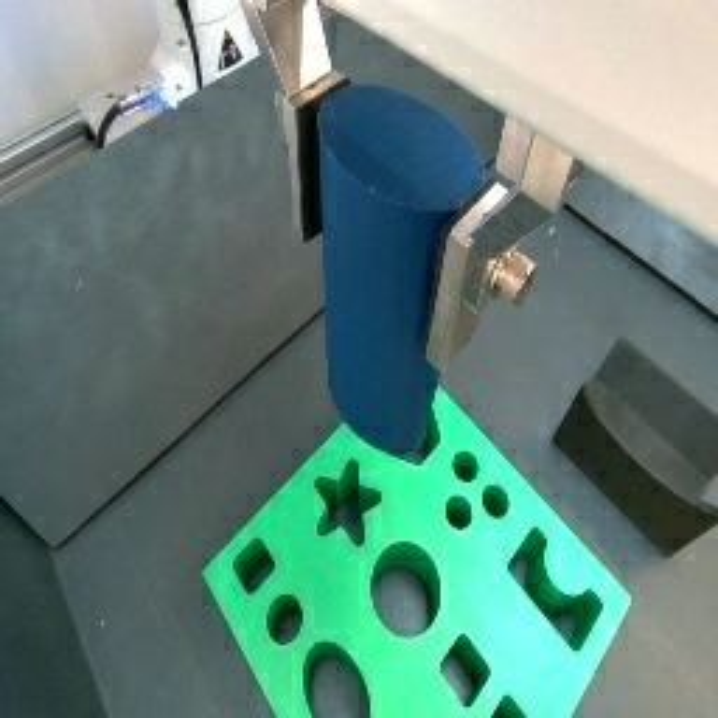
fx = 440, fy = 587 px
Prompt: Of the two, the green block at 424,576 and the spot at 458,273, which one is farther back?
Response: The green block at 424,576 is the more distant one.

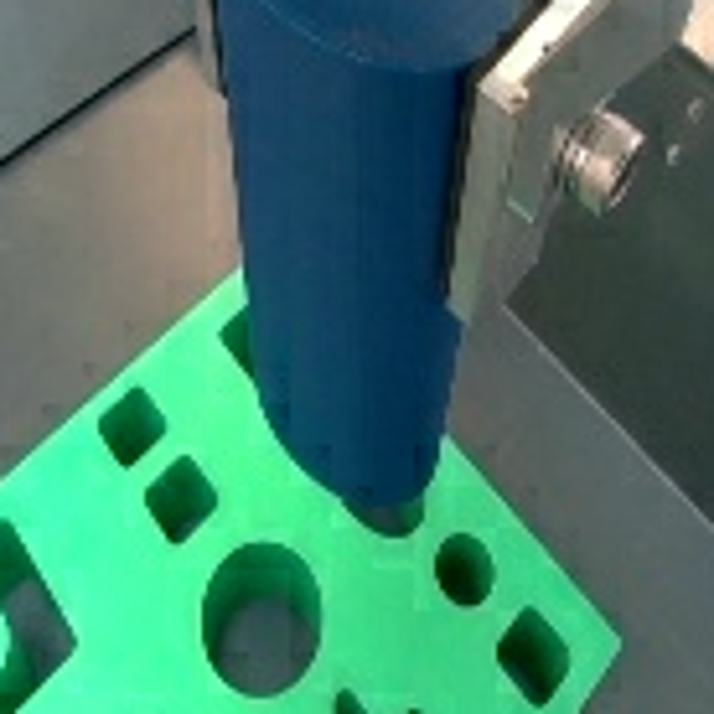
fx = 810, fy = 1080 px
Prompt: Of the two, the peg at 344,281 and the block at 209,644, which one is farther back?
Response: The block is the more distant one.

